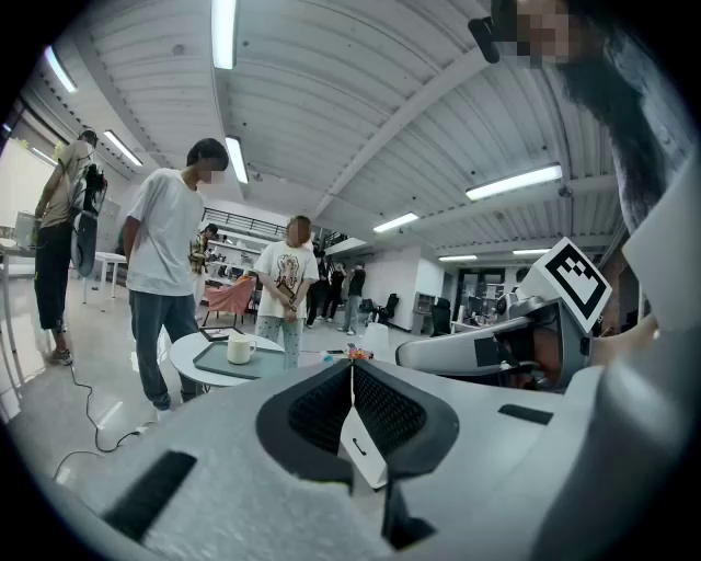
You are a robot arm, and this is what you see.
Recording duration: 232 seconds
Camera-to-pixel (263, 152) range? Around 2.1 metres.
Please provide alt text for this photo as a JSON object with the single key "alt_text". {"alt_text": "Fisheye view from a gripper in a bright, open indoor space, with several people standing around and ceiling lights overhead."}
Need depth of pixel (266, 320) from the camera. Around 1.2 metres.
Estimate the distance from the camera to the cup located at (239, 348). Around 0.5 metres.
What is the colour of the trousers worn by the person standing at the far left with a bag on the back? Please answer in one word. Black
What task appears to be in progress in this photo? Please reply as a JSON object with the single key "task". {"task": "Operating or demonstrating a gripper device while people stand nearby"}
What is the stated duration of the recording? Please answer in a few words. 232 seconds
